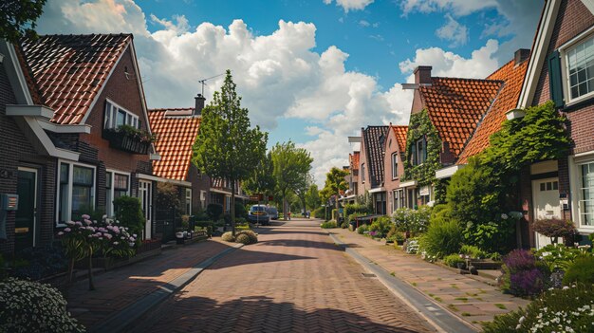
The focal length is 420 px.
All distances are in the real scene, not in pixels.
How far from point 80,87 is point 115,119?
6.55ft

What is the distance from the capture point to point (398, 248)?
18406mm

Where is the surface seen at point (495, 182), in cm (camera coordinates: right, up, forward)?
(599, -49, 1270)

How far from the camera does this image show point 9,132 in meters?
9.86

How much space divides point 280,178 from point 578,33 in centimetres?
5122

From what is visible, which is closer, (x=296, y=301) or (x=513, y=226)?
(x=296, y=301)

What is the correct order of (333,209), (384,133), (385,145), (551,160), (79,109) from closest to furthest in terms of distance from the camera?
(551,160) → (79,109) → (385,145) → (384,133) → (333,209)

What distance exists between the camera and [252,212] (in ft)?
140

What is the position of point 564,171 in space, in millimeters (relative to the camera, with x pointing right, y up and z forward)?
(6577, -117, 10383)

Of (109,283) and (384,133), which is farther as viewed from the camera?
(384,133)

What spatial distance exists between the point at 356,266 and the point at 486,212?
4.32 meters

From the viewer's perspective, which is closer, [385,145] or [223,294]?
[223,294]

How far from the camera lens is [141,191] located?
18516 mm

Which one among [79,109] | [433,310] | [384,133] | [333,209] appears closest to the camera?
[433,310]

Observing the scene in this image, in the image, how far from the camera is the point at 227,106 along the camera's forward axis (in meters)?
23.4

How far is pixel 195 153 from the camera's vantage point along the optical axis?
23453 millimetres

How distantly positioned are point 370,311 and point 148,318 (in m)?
3.77

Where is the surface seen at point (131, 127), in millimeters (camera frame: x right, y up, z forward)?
(-6181, 1452, 15742)

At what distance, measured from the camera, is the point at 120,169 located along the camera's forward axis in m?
16.0

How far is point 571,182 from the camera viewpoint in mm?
10117

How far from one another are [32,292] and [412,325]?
5.30 metres

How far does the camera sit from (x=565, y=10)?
1067cm

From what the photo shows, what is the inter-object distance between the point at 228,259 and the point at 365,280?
6064 millimetres
